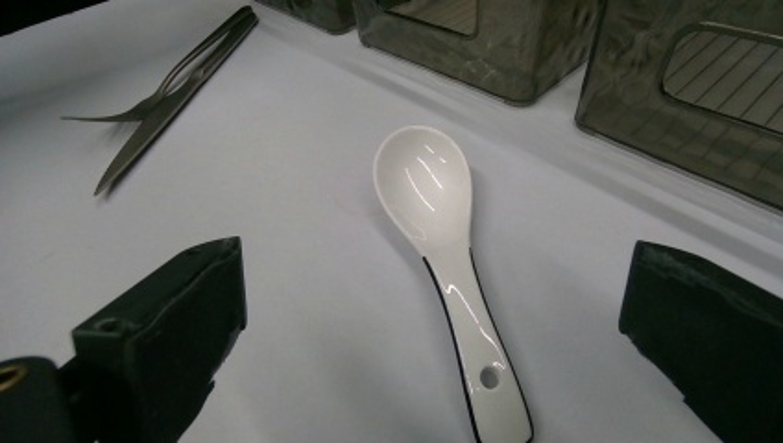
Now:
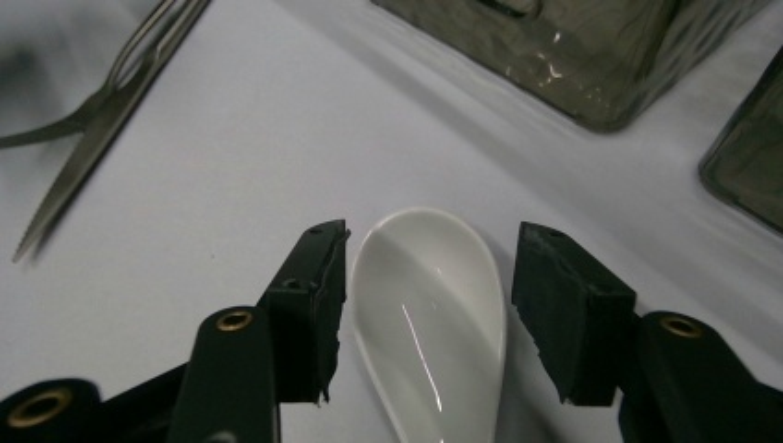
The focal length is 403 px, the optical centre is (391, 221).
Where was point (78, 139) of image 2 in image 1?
[139, 124]
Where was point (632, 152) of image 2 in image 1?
[538, 115]
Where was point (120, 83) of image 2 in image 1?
[171, 91]
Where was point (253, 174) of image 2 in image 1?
[288, 138]
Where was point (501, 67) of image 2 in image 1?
[455, 73]
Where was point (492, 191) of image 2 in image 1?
[456, 137]
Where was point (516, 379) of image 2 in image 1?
[478, 224]
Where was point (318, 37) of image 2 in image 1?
[329, 64]
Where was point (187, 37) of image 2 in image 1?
[224, 65]
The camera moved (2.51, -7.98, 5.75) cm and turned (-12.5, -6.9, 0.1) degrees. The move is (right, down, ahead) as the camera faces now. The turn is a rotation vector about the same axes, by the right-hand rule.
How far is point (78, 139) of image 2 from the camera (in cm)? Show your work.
Match in image 1: (139, 124)
Lens distortion: small
With the camera's turn undone = (139, 124) rotated by (12.5, 6.9, -0.1) degrees = (186, 35)
Parallax in x = 186 - 78 = 108 px
Pixels from centre = 186 - 391 = -205 px
Depth = (focal length * move right - pixels from centre * move ahead) / parallax = (403 * 2.51 - (-205) * 5.75) / 108 = (1011.53 - (-1178.75)) / 108 = 2190.28 / 108 = 20.3 cm
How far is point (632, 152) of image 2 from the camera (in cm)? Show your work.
Match in image 1: (538, 115)
Lens distortion: small
With the camera's turn undone = (538, 115) rotated by (12.5, 6.9, -0.1) degrees = (612, 4)
Parallax in y = 4 - 152 = -148 px
Pixels from centre = 4 - 221 = -217 px
Depth = (focal length * move down - pixels from centre * move ahead) / parallax = (403 * (-7.98) - (-217) * 5.75) / (-148) = (-3215.94 - (-1247.75)) / (-148) = -1968.19 / (-148) = 13.3 cm
